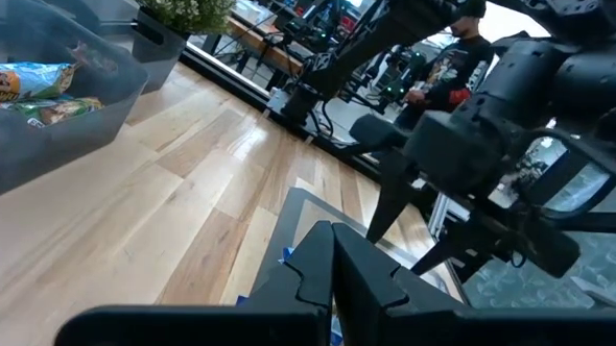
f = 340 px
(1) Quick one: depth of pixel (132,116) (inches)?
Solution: 17.7
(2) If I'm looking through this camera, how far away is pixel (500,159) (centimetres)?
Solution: 22.5
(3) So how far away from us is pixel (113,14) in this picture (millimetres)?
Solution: 550
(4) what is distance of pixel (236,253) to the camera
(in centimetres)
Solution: 34.3
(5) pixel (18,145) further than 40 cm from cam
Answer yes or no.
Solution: No.
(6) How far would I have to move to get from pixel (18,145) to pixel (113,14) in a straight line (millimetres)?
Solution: 410
